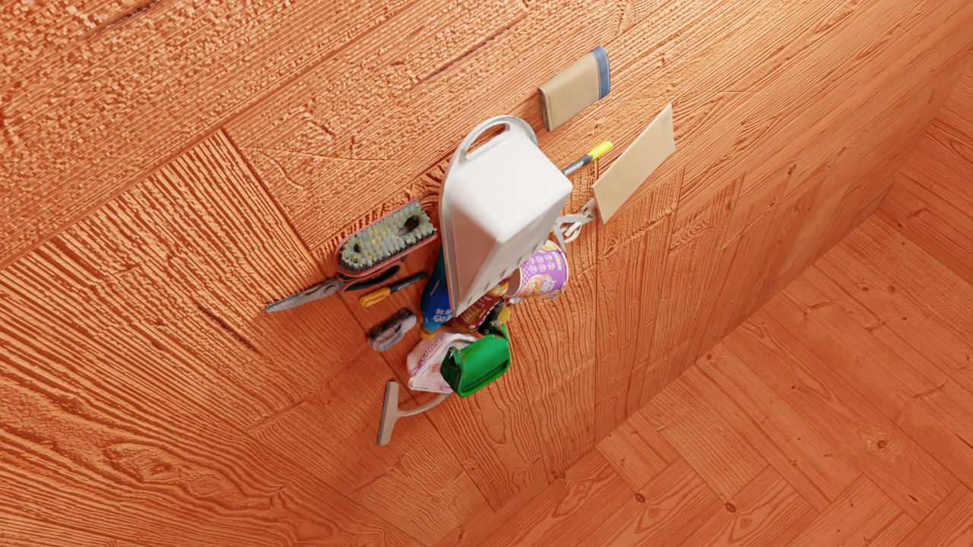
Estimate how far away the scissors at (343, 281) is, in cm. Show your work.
Edge pixels: (264, 308), (400, 268)
Real span across the view ≈ 19.8 cm
Apparent span = √((400 − 264)² + (308 − 268)²) = 142 px
Focal length ≈ 700 px
Depth = focal length × real span ÷ apparent span = 700 × 19.8 ÷ 142 = 97.6 cm
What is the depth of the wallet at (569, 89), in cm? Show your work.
Edge pixels: (540, 111), (609, 65)
Real span across the view ≈ 12.0 cm
Apparent span = √((609 − 540)² + (111 − 65)²) = 83 px
Depth = focal length × real span ÷ apparent span = 700 × 12.0 ÷ 83 = 101.2 cm
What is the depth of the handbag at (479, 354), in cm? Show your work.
Edge pixels: (441, 374), (509, 335)
Real span across the view ≈ 14.3 cm
Apparent span = √((509 − 441)² + (374 − 335)²) = 78 px
Depth = focal length × real span ÷ apparent span = 700 × 14.3 ÷ 78 = 128.3 cm
